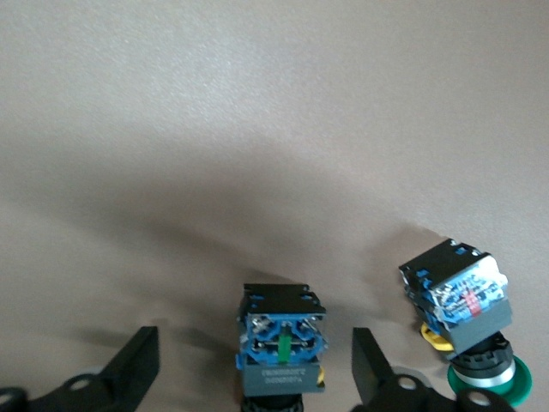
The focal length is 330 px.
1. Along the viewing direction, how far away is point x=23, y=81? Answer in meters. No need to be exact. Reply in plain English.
Roughly 0.13 metres.
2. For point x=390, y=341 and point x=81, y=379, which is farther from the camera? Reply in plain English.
I think point x=390, y=341.
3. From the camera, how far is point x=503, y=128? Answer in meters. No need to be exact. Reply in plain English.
0.17 metres, roughly.
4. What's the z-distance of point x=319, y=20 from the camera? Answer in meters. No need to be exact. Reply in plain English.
It's 0.14 metres away.
